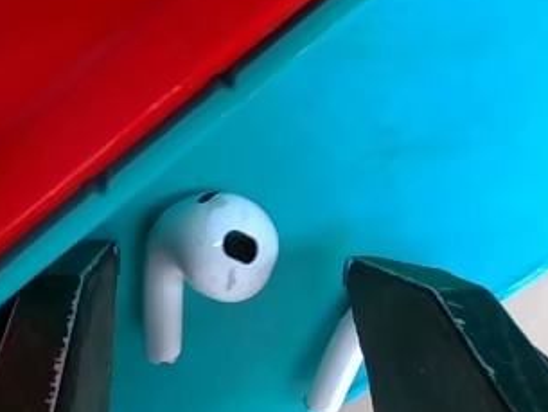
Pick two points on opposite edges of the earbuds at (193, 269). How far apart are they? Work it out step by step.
Actual size ≈ 1.4 cm
Edges: (157, 223), (220, 302)
Size in pixels = √((220 - 157)² + (302 - 223)²) = 101 px
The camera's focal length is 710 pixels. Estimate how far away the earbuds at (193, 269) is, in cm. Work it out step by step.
Distance = focal length × actual size / size in pixels = 710 × 1.4 / 101 = 9.8 cm
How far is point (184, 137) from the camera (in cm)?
7.1
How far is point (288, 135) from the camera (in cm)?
9.6
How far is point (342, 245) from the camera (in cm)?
10.7
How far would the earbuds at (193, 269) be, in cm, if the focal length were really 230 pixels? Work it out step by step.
Distance = focal length × actual size / size in pixels = 230 × 1.4 / 101 = 3.2 cm
